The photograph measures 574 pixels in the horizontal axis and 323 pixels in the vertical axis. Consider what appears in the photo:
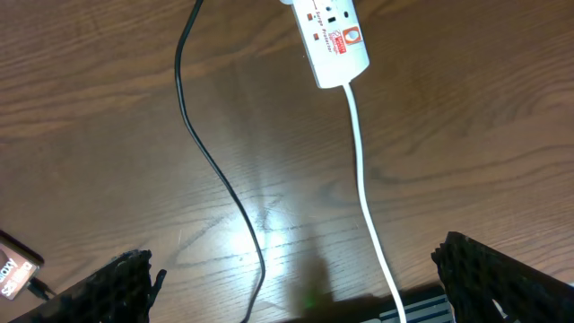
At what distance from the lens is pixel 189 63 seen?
35.4 centimetres

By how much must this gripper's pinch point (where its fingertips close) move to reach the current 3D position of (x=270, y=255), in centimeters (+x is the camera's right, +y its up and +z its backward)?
(-2.0, -10.0, -31.8)

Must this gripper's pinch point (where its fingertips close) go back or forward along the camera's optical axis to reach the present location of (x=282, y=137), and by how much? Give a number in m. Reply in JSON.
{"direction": "forward", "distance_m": 0.282}

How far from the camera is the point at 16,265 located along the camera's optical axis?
39.5 cm

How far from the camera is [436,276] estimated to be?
0.086 meters

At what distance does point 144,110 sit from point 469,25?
41.7cm

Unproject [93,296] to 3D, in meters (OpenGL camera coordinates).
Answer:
(-0.047, -0.034, -0.071)

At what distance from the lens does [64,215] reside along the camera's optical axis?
39.2 cm

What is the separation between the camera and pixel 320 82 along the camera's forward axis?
340 millimetres

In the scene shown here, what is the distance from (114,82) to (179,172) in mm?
136

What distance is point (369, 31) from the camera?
0.353m

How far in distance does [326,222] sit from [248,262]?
0.409 feet

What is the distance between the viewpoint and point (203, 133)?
372mm

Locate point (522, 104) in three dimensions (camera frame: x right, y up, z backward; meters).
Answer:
(0.311, 0.073, -0.377)

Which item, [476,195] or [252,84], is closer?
[252,84]

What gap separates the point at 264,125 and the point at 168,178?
5.75 inches

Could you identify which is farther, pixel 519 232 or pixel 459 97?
pixel 519 232

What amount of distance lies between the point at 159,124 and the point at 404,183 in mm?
333

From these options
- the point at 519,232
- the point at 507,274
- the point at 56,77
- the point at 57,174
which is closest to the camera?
the point at 507,274

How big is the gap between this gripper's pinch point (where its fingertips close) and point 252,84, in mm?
299

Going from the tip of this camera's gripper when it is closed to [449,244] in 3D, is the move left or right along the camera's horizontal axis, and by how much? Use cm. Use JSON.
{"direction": "right", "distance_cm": 4.9}

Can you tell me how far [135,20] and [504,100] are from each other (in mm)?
471

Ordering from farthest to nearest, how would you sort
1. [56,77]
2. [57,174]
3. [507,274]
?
[57,174] > [56,77] > [507,274]

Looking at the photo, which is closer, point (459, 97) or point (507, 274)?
point (507, 274)

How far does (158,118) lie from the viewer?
0.367m

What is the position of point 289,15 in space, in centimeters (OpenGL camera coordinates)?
(0.6, 17.2, -34.6)

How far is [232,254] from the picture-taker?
1.347ft
